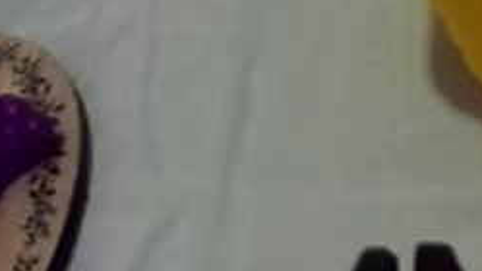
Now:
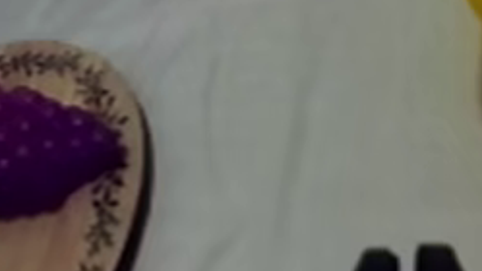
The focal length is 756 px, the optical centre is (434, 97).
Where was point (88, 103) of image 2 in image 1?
[25, 92]
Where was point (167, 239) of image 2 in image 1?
[106, 227]
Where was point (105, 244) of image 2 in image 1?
[42, 235]
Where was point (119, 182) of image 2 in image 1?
[55, 171]
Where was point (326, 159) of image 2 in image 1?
[268, 137]
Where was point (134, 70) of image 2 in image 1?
[73, 57]
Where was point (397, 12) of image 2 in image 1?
out of view
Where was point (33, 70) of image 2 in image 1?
out of view
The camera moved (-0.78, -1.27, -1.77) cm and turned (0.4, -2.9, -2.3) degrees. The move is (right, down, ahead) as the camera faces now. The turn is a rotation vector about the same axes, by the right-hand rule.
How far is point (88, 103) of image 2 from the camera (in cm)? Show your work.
In image 1: (25, 92)
Lens distortion: too large to triangulate
Estimated depth ~ 41.1 cm
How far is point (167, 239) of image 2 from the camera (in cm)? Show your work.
In image 1: (106, 227)
Lens distortion: too large to triangulate
Estimated depth ~ 35.2 cm
